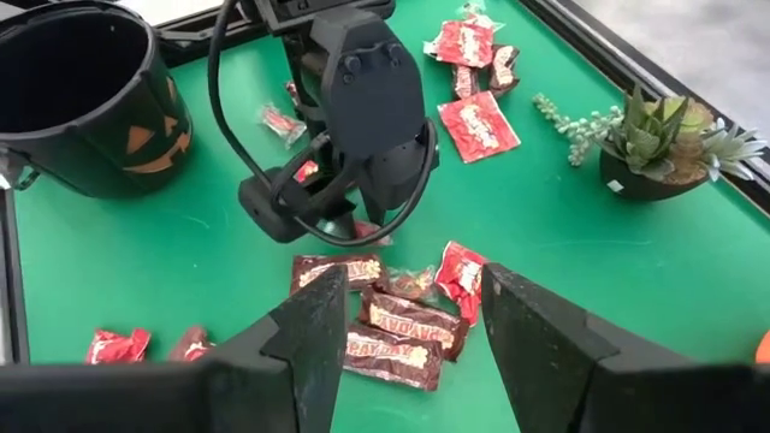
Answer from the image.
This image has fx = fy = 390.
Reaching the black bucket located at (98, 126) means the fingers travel 9.7in to the left, 0.4in up and 8.9in forward.
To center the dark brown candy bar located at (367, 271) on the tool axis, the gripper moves 1.0in to the left and 4.8in down.
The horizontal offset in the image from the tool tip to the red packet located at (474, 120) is 3.8in to the right.
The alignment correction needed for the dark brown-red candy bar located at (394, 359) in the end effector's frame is 0.1in to the left and 6.7in down.
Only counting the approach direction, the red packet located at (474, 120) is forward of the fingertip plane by 15.0in.
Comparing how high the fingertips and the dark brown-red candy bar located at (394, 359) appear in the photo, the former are higher.
